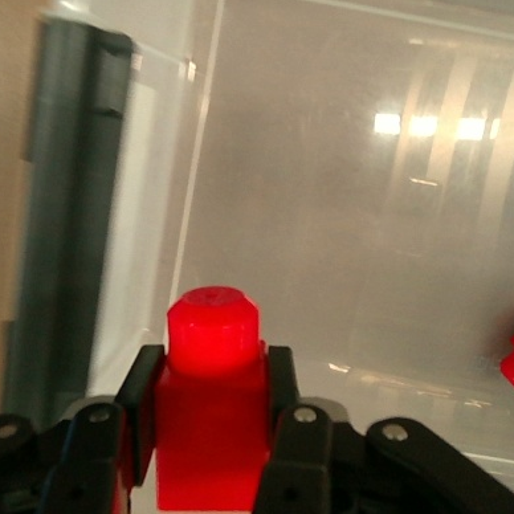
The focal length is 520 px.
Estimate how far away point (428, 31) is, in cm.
34.2
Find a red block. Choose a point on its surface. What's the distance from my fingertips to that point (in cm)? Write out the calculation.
Where the fingertips would meet: at (214, 395), depth ≈ 16.4 cm
Red block: at (211, 395), depth ≈ 13.4 cm
Ahead = object depth - fingertip depth = 13.4 - 16.4 = -3.0 cm
Right of the fingertips ≈ 0.1 cm
Down from the fingertips ≈ -1.2 cm
Distance = √(ahead² + right² + down²) = √((-3.0)² + 0.1² + (-1.2)²) = 3.2 cm
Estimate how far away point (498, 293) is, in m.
0.368
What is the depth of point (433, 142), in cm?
35.2
